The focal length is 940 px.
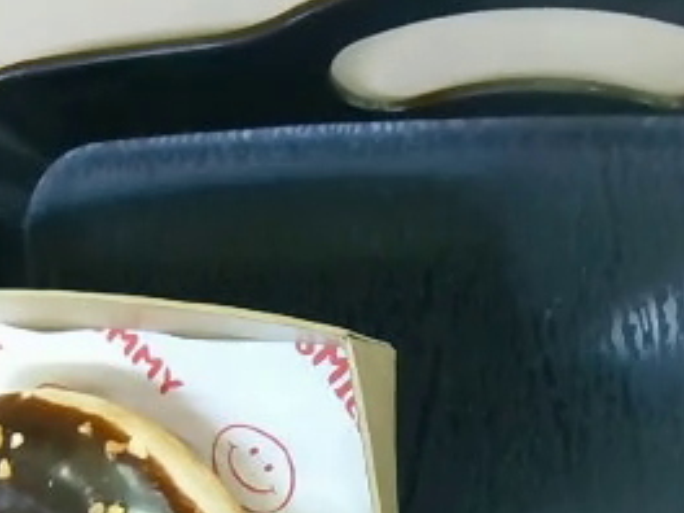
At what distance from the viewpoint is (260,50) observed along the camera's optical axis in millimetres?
193

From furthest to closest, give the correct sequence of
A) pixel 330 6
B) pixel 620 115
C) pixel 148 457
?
pixel 620 115 > pixel 330 6 > pixel 148 457

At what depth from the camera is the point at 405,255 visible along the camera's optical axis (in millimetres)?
215

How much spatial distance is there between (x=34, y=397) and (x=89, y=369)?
0.01 metres

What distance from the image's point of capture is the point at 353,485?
14.6 centimetres

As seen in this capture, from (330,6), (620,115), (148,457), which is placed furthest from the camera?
(620,115)

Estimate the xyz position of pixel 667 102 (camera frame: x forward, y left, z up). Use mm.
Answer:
(199, -71, 36)

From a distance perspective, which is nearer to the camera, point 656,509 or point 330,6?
point 330,6

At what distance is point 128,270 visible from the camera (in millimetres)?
227

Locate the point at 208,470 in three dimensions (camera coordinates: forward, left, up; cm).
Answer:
(14.8, 2.2, -3.4)

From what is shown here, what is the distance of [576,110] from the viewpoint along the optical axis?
0.669 feet

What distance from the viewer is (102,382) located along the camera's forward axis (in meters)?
0.16

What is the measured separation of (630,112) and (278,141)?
0.263ft

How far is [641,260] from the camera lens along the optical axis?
0.21m

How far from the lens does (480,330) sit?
21.5cm

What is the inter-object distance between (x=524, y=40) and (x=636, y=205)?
0.147 ft

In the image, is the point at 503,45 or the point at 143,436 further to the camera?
the point at 503,45

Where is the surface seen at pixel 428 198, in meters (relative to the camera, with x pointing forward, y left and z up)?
(0.213, -0.020, 0.013)

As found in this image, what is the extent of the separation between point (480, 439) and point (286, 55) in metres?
0.10

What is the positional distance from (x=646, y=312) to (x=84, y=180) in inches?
5.43

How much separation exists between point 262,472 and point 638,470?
10.7 centimetres

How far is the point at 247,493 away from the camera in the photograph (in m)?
0.15

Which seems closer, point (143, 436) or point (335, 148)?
point (143, 436)
